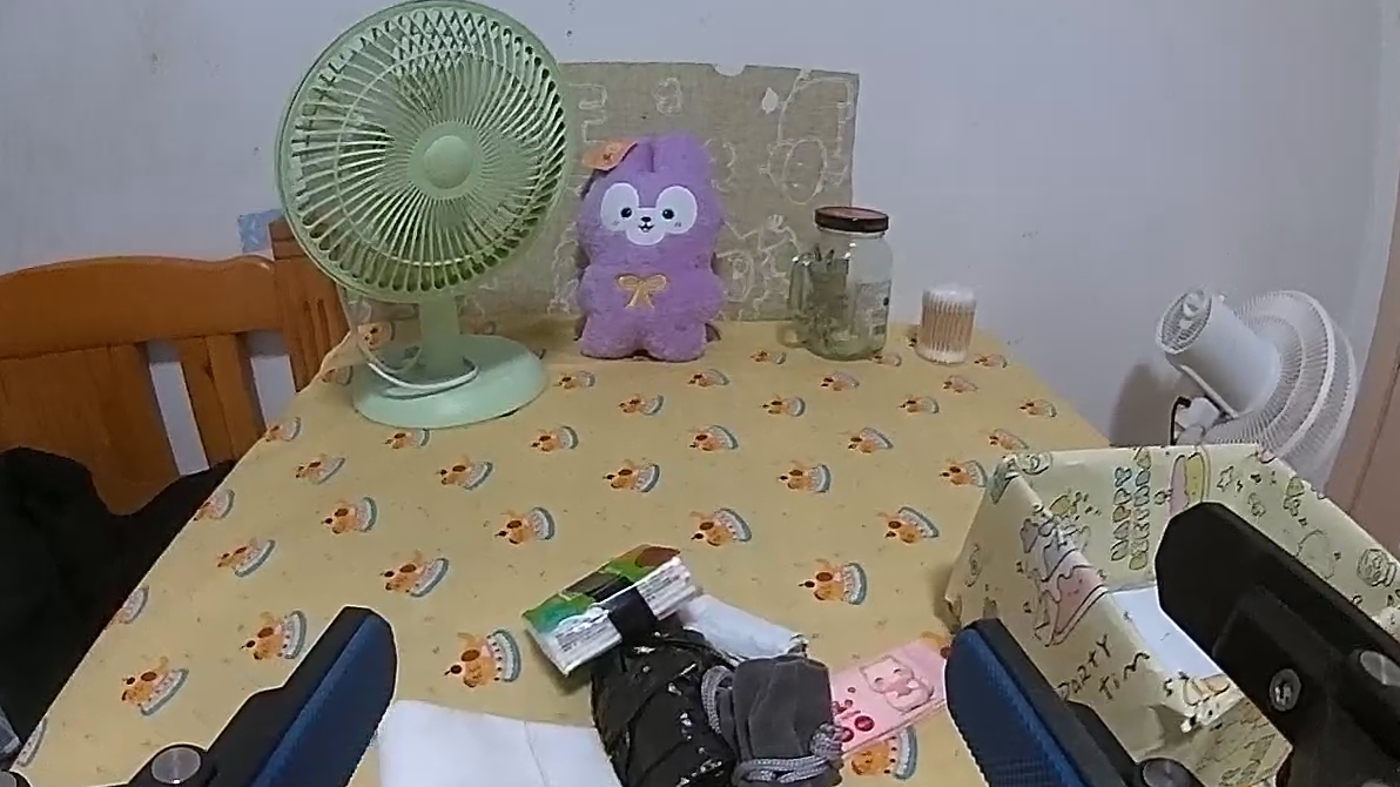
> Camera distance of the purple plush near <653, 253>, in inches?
26.2 in
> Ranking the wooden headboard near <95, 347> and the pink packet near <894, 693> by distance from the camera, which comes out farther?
The wooden headboard
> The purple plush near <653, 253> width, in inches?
5.3 in
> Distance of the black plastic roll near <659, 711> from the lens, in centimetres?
26.6 cm
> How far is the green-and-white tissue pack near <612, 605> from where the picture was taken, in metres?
0.307 m
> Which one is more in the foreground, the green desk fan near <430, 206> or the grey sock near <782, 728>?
The grey sock
